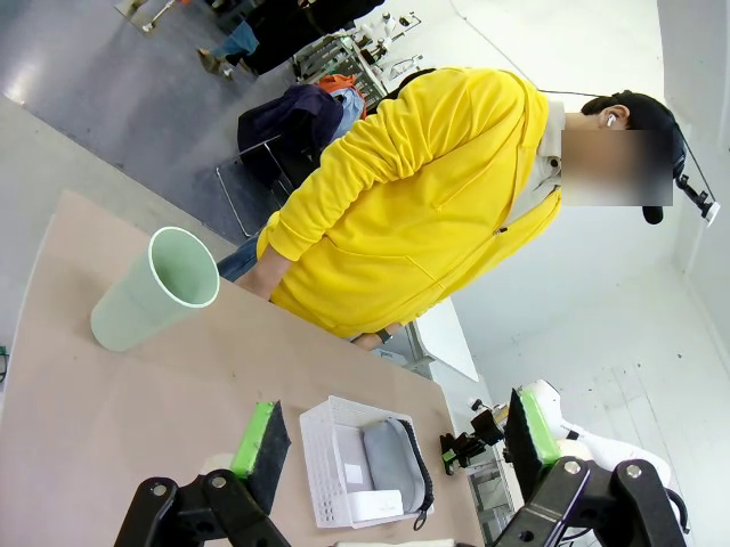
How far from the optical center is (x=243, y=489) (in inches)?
3.63

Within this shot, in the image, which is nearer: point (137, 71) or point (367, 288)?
point (367, 288)

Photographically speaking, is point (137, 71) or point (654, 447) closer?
point (137, 71)

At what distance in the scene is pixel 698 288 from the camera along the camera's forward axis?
288.8 centimetres

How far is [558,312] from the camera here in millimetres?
3627

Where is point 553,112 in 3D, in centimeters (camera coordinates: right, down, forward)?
(34.7, -34.9, 68.8)

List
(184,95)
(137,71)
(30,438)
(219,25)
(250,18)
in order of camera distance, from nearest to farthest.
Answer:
(30,438), (137,71), (184,95), (250,18), (219,25)

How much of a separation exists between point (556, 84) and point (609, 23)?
105.8 cm

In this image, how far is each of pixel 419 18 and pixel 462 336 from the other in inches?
185.36

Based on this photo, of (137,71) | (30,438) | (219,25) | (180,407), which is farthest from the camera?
(219,25)

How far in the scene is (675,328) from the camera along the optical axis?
292.9cm

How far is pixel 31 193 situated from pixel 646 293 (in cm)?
440.4

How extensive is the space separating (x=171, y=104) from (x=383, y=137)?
2.241 metres

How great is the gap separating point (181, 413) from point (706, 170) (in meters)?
3.551

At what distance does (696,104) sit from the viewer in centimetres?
214.9

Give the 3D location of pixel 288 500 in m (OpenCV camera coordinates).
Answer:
(-0.126, 0.305, 0.546)

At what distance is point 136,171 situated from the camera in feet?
5.826

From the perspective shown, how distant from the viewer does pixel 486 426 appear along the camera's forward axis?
1.009 meters

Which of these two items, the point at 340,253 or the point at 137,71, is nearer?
the point at 340,253

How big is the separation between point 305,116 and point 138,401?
6.933ft

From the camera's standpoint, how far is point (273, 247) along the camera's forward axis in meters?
0.751

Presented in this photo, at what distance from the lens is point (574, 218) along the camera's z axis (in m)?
2.956

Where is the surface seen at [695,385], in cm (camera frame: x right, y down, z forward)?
(265.3, 75.9, 261.0)
